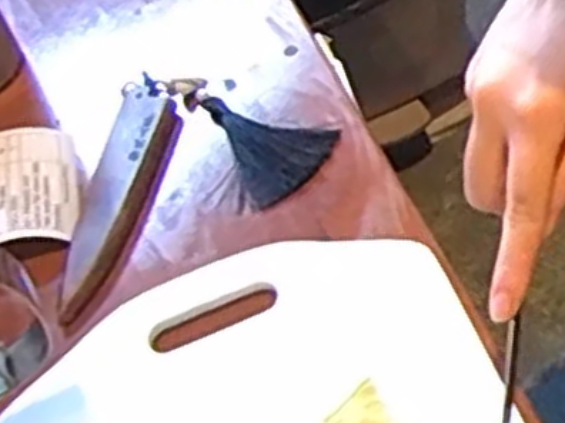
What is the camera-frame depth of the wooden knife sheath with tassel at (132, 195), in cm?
53.8
